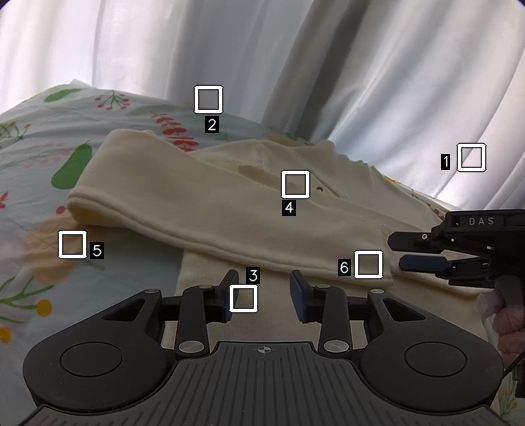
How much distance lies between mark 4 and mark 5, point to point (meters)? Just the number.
0.24
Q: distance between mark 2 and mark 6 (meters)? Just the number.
0.38
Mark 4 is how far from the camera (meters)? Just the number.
0.28
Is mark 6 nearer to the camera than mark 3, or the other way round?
mark 3
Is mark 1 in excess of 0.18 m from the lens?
yes
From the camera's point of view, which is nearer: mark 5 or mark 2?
mark 5
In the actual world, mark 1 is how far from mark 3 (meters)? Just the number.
0.61
